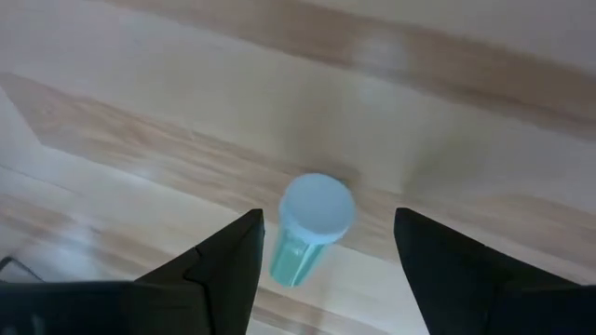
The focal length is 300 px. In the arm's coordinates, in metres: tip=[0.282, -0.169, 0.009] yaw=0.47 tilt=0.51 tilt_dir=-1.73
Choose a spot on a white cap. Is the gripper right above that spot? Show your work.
White cap: pixel (307, 232)
Spot straight below the gripper: (328, 222)
Gap right in the image ≈ -0.005 m
Gap up in the image ≈ 0.005 m (measured in the arm's xy plane; from this camera angle, the point appears below the landing spot)
Image right, in the arm's axes = (cos(yaw), sin(yaw)) = (cos(0.47), sin(0.47)) = (0.892, 0.453)
Image up, in the arm's axes = (-sin(yaw), cos(yaw)) = (-0.453, 0.892)
Move = gap right × image right + gap up × image up = -0.005 × (0.892, 0.453) + 0.005 × (-0.453, 0.892) = (-0.007, 0.002) m
Target = tip + move = (0.282, -0.169) + (-0.007, 0.002) = (0.275, -0.167) m
Distance to move = √((-0.007)² + 0.002²) = 0.007 m
Lined up (within 0.02 m)? 0.007 < 0.02, so yes
